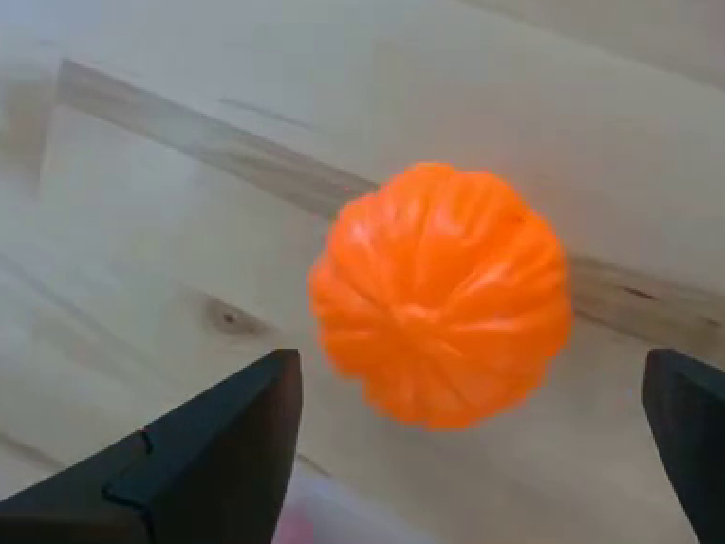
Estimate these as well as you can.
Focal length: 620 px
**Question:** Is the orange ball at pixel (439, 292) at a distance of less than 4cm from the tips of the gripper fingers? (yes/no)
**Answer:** Yes.

